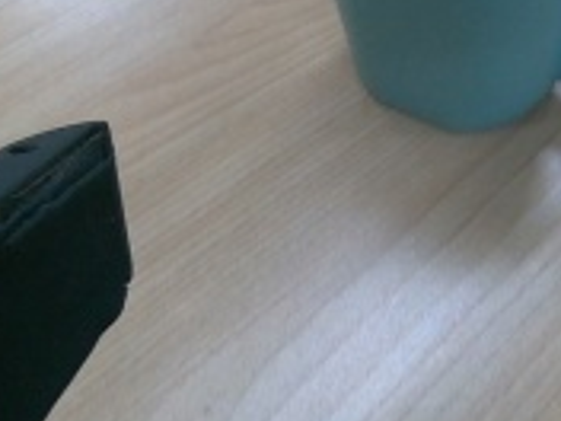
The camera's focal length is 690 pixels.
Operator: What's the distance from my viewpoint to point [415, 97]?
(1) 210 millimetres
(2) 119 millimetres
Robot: 1
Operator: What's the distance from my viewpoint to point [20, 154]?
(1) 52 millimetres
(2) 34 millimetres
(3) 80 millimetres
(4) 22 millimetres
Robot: 3
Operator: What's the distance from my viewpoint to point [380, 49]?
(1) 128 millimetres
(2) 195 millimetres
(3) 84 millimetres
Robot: 2
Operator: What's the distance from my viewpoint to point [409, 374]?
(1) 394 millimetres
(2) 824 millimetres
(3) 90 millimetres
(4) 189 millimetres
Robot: 4
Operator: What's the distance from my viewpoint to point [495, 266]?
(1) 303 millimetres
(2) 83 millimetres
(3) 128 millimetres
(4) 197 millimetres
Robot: 4
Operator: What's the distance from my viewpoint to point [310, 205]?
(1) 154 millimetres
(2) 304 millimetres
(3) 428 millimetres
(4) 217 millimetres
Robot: 4
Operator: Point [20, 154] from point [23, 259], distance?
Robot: 14 millimetres
